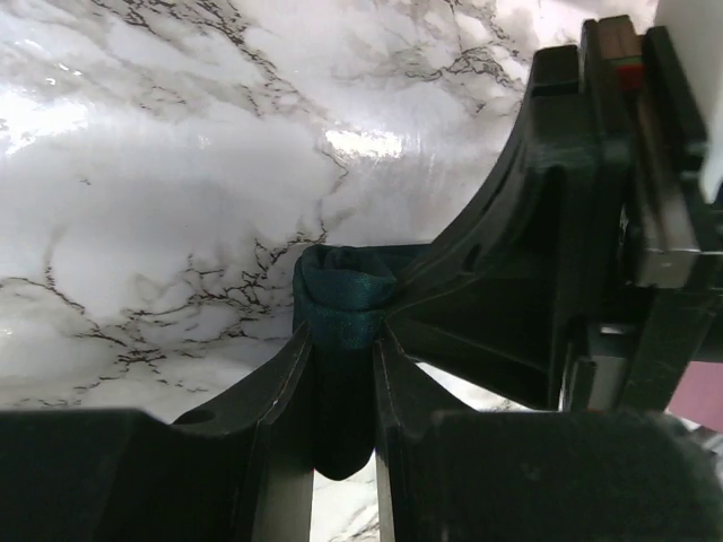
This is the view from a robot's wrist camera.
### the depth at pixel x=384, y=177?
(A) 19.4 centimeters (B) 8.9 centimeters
A

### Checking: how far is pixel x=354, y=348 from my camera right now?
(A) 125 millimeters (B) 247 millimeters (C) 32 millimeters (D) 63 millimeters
A

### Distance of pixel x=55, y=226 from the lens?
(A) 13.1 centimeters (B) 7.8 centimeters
A

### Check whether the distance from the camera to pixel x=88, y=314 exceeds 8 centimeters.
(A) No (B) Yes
B

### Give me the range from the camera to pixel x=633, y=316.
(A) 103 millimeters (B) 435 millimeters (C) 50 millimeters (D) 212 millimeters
A

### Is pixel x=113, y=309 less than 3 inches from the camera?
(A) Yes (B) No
B

